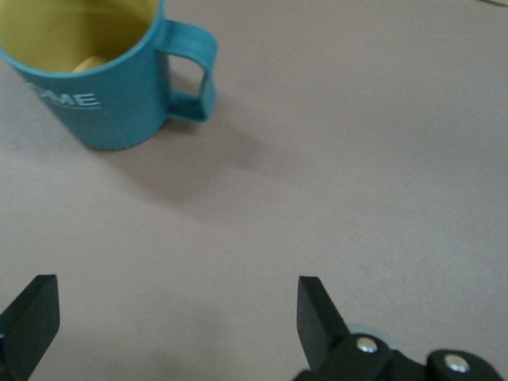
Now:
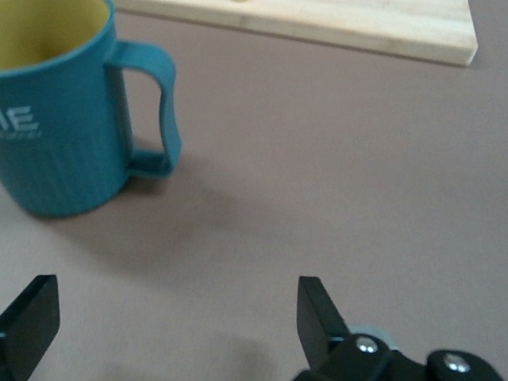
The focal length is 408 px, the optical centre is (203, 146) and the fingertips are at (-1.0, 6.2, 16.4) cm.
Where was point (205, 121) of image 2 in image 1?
[237, 57]
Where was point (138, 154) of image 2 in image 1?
[176, 97]
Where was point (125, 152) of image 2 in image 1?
[166, 101]
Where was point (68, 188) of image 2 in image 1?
[118, 133]
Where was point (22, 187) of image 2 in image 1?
[81, 130]
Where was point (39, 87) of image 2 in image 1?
[102, 81]
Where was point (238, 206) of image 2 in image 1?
[263, 149]
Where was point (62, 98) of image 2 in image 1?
[120, 84]
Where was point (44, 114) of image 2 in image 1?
[104, 96]
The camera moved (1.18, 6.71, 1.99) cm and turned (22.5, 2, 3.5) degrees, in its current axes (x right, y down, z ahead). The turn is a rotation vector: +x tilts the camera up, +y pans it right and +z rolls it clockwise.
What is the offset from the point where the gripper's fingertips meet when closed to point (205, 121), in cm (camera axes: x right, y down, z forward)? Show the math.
In image 1: (237, 57)
Lens distortion: small
Corrected for the turn = (237, 57) rotated by (-22.5, -2, -3.5) degrees = (222, 218)
Disparity in y = 218 - 121 = 97 px
Pixels from centre = 218 - 146 = 72 px
Depth = (focal length * move down - pixels from centre * move ahead) / disparity = (408 * 6.71 - 72 * 1.99) / 97 = (2737.68 - 143.28) / 97 = 2594.4 / 97 = 26.7 cm
Right of the camera = (x - centre x) * depth / focal length = (205 - 203) * 26.7 / 408 = 0.1 cm
Down from the camera = (y - centre y) * depth / focal length = (121 - 146) * 26.7 / 408 = -1.6 cm
Offset = (right, down, depth) - fingertips = (0.1, -1.6, 26.7) - (-1.0, 6.2, 16.4) = (1.1, -7.8, 10.3) cm
Between the fingers? no
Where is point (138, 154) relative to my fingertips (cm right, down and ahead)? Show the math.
In image 1: (176, 97)
Lens distortion: small
Corrected for the turn = (176, 97) rotated by (-22.5, -2, -3.5) degrees = (162, 263)
Disparity in y = 263 - 154 = 109 px
Pixels from centre = 263 - 146 = 117 px
Depth = (focal length * move down - pixels from centre * move ahead) / disparity = (408 * 6.71 - 117 * 1.99) / 109 = (2737.68 - 232.83) / 109 = 2504.85 / 109 = 23.0 cm
Right of the camera = (x - centre x) * depth / focal length = (138 - 203) * 23.0 / 408 = -3.7 cm
Down from the camera = (y - centre y) * depth / focal length = (154 - 146) * 23.0 / 408 = 0.5 cm
Offset = (right, down, depth) - fingertips = (-3.7, 0.5, 23.0) - (-1.0, 6.2, 16.4) = (-2.7, -5.7, 6.6) cm
Between the fingers? no
